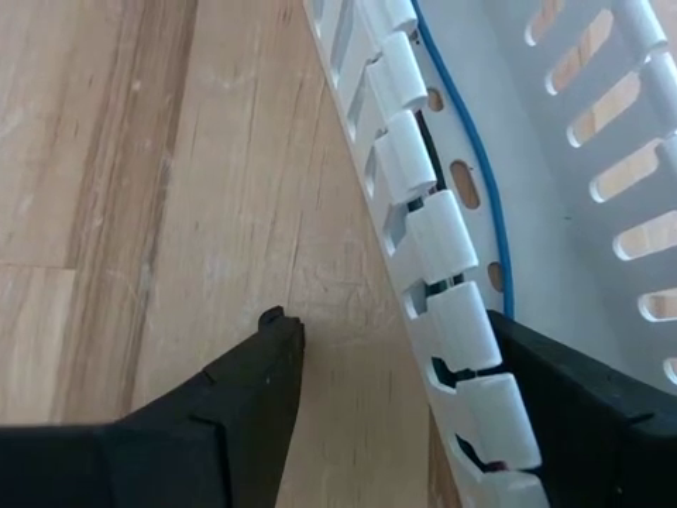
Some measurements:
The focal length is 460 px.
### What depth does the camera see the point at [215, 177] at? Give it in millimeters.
115 mm.

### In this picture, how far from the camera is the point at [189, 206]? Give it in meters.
0.114 m.

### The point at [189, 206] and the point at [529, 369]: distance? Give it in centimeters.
8.5 cm.

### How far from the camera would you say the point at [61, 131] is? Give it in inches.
4.5 in.

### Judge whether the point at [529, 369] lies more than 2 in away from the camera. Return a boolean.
True

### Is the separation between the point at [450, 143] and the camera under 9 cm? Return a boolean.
False

